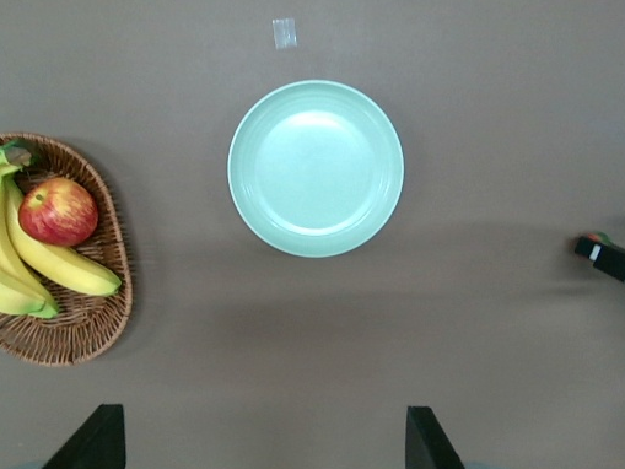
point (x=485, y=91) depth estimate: 54.6 cm
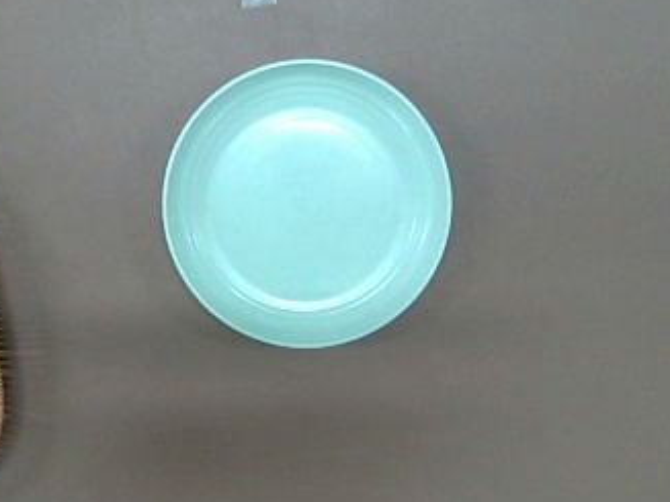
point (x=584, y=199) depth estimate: 58.5 cm
